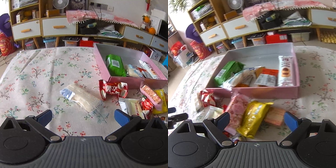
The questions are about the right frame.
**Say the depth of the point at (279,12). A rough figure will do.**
Approximately 818 mm.

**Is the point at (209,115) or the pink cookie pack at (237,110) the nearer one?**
The pink cookie pack at (237,110).

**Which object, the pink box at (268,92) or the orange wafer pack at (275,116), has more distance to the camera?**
The pink box.

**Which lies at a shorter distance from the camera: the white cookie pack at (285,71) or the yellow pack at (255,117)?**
The yellow pack.

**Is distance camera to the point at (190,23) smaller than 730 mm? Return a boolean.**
False

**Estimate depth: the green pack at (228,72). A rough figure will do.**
Approximately 295 mm.

